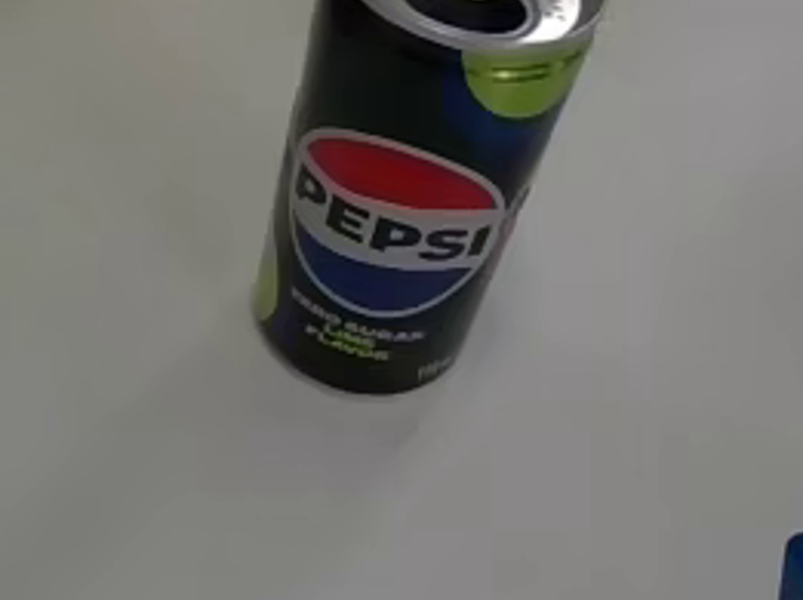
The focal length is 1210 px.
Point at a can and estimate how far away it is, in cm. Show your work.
Pixel: (426, 136)
Edges: (297, 96), (530, 184)
Span in pixels = sqrt((530 - 297)^2 + (184 - 96)^2) = 249 px
Actual span: about 4.9 cm
Depth = focal length * actual span / span in pixels = 1210 * 4.9 / 249 = 23.8 cm
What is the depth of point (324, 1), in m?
0.222
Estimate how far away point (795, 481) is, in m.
0.286
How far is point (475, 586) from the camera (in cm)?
25.2
